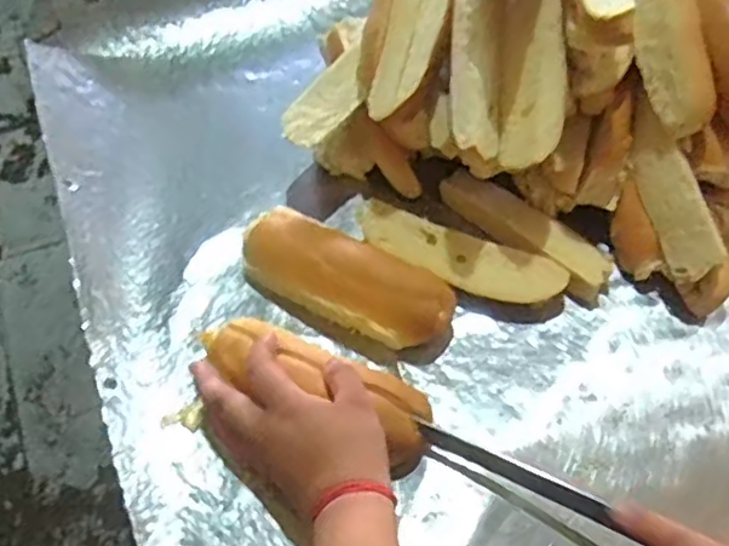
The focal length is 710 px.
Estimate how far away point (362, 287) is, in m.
0.484
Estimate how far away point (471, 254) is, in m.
0.515
